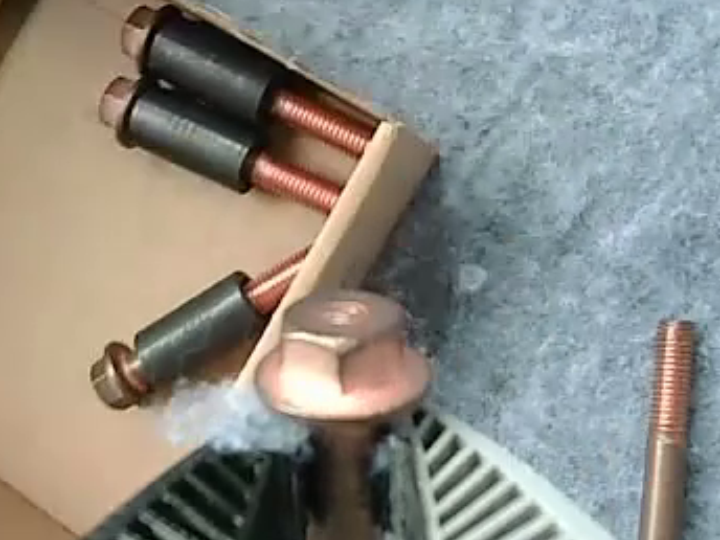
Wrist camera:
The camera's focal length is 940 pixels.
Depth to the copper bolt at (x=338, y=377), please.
0.115 meters
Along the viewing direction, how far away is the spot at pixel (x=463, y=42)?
0.244 meters
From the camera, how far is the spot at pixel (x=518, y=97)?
0.241 meters
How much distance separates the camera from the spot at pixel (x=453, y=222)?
0.247 meters
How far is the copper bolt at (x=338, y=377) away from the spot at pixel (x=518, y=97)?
0.145 meters
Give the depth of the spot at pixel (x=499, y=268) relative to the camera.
0.244 meters
